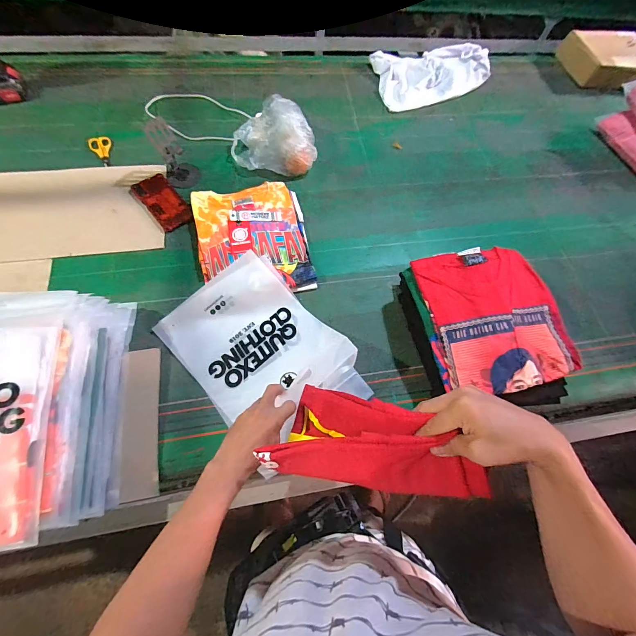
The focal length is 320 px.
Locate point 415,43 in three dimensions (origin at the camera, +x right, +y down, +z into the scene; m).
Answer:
(0.354, -1.002, 1.166)

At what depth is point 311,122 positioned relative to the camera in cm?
91.8

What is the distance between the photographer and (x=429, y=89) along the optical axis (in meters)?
1.005

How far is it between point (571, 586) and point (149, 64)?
4.651 feet

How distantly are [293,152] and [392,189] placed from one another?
267 mm

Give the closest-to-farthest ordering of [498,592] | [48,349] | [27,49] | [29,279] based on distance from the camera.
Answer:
[48,349] < [29,279] < [27,49] < [498,592]

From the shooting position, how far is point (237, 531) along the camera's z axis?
58.2 centimetres

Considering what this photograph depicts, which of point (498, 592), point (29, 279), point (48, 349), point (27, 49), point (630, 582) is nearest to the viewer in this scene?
point (630, 582)

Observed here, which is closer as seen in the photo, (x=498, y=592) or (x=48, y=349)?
(x=48, y=349)

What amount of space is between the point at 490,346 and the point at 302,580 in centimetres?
44.3

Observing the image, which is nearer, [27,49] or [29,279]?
[29,279]

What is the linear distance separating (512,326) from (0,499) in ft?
2.558

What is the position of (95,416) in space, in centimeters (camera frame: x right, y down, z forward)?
(-35.1, 15.6, 50.4)

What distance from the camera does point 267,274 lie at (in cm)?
65.7

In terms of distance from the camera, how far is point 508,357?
0.541 m

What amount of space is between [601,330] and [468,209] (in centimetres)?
39.7

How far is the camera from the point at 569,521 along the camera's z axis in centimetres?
30.9

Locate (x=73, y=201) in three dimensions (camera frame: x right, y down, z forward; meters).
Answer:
(-0.575, -0.273, 0.753)

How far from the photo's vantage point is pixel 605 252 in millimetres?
758

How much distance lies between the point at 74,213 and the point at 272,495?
75.7 cm

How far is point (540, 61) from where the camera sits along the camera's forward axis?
1170 millimetres

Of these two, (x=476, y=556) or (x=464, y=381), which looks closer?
(x=464, y=381)

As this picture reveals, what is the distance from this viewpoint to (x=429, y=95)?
99.3cm
